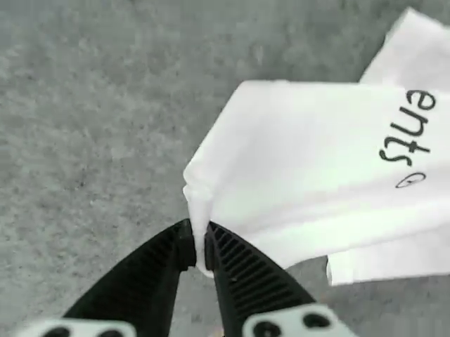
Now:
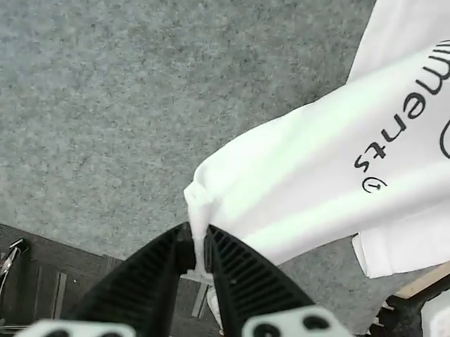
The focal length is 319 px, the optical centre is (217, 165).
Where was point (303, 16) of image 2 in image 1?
[45, 94]
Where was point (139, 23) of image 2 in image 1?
out of view
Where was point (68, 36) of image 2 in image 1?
out of view
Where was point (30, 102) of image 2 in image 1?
out of view
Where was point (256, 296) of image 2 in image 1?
on the gripper
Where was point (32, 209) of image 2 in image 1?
out of view
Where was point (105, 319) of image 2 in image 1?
on the gripper
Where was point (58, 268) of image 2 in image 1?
out of view
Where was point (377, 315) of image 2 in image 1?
out of view
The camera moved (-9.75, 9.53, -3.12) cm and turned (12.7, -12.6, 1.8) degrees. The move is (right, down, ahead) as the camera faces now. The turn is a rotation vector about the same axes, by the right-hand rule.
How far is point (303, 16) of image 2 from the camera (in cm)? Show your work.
In image 1: (45, 94)
Lens distortion: small
With the camera's turn undone = (45, 94) rotated by (-12.7, 12.6, -1.8) degrees = (129, 173)
Parallax in x = 129 - 303 = -174 px
Pixels from centre = 129 - 217 = -88 px
Depth = (focal length * move right - pixels from centre * move ahead) / parallax = (319 * (-9.75) - (-88) * (-3.12)) / (-174) = (-3110.25 - 274.56) / (-174) = -3384.81 / (-174) = 19.5 cm
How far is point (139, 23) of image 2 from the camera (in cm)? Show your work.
In image 1: out of view, so can't triangulate
Depth by eye ≈ 21.1 cm
